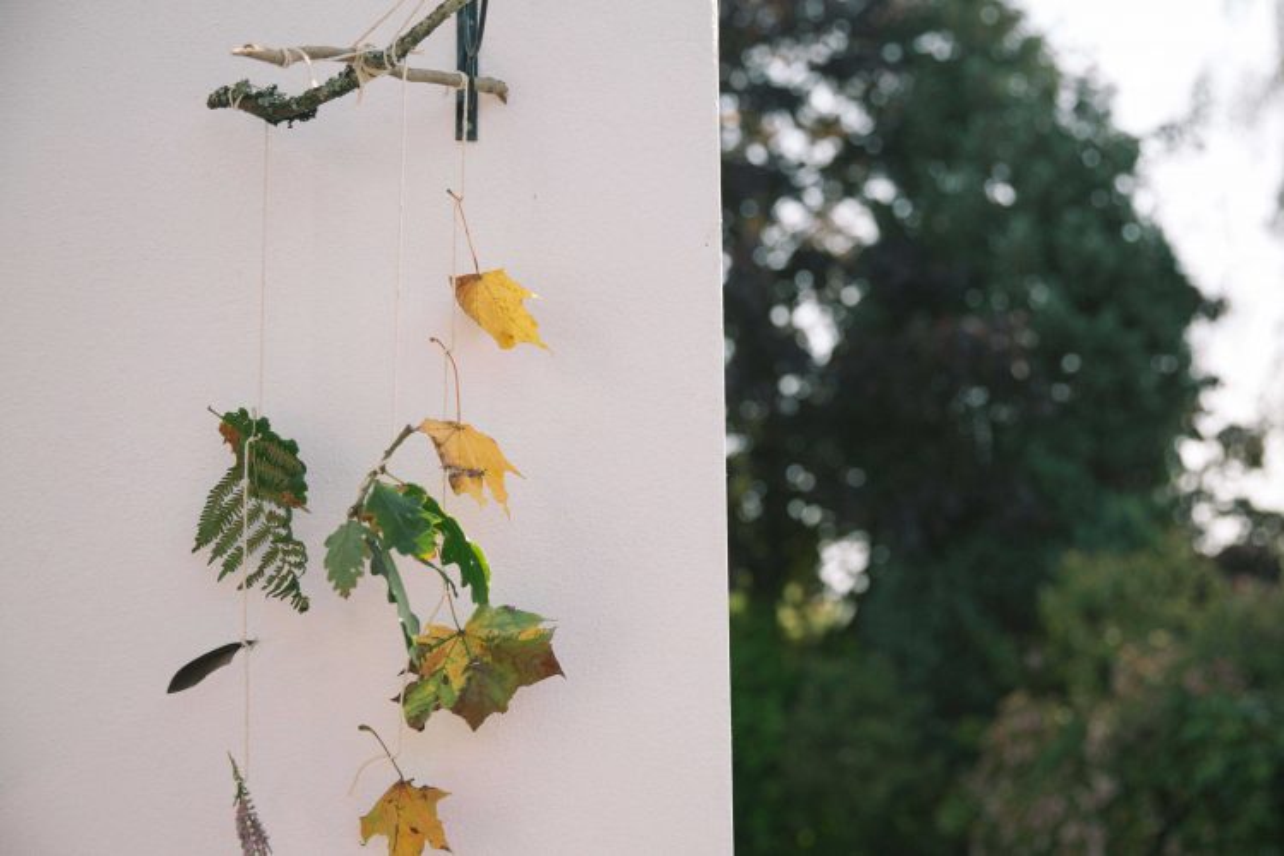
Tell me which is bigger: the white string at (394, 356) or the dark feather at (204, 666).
The white string.
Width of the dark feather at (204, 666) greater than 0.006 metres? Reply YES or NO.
YES.
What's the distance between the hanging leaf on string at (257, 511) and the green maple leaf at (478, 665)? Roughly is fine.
0.2 metres.
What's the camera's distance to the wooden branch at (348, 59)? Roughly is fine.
1.5 metres.
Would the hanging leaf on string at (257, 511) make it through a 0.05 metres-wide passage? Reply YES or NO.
NO.
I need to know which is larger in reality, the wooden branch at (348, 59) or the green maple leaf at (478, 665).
The wooden branch.
